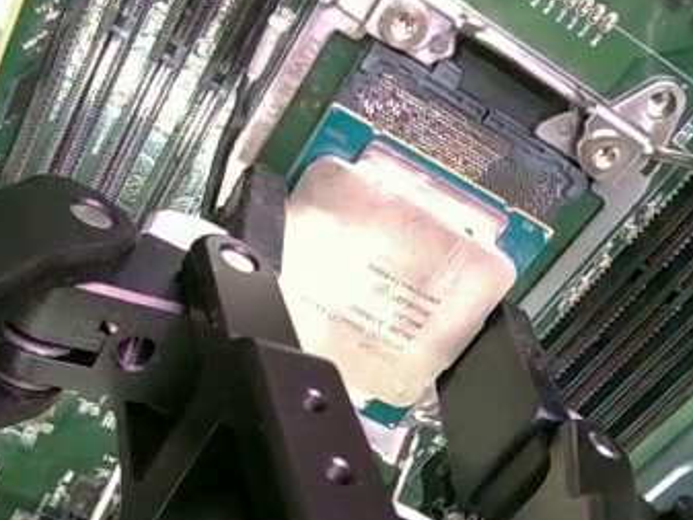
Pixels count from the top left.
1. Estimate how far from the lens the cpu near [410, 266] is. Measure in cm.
Roughly 15.0 cm.
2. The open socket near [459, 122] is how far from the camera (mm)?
Roughly 162 mm.
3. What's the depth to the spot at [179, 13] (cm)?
Roughly 15.3 cm.
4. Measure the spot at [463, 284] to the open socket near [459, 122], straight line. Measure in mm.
Roughly 33 mm.
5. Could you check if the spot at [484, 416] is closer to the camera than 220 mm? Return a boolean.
True
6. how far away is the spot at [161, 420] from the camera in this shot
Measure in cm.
Roughly 11.2 cm.
